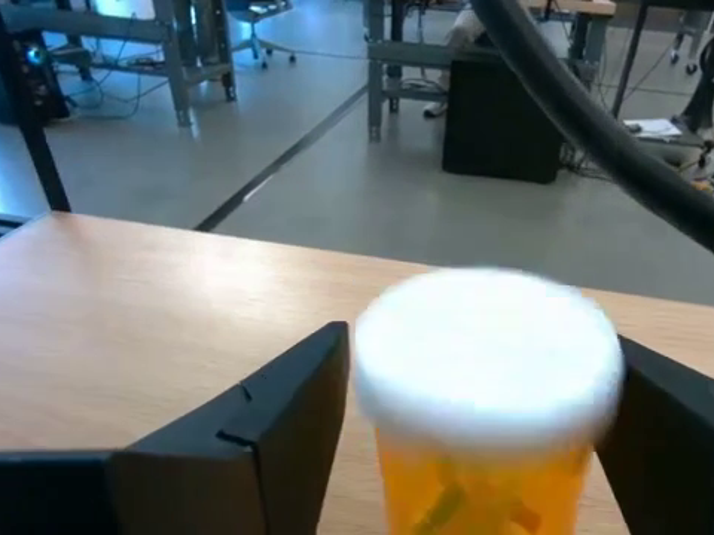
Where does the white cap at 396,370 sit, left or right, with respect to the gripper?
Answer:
left
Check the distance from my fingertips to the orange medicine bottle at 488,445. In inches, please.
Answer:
2 inches
